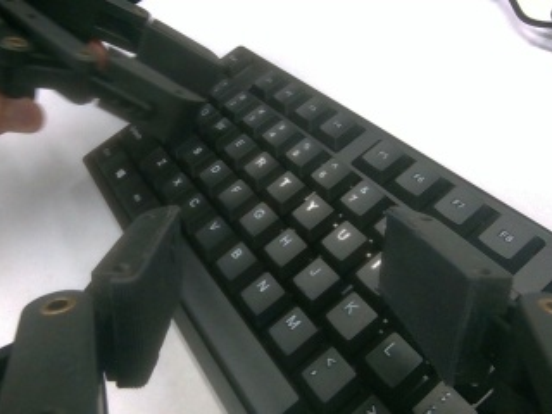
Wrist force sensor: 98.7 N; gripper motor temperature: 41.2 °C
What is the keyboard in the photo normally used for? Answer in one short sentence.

It is used for typing text and commands into a computer.

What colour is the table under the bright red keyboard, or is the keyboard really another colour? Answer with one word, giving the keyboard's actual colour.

Black

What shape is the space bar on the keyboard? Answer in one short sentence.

The space bar is a long, narrow rectangle.

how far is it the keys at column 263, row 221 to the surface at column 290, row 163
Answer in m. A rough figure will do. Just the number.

0.03

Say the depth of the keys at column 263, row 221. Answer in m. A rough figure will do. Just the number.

0.16

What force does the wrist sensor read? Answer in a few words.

98.7 N

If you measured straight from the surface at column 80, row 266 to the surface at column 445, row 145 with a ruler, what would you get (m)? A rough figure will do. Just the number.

0.20

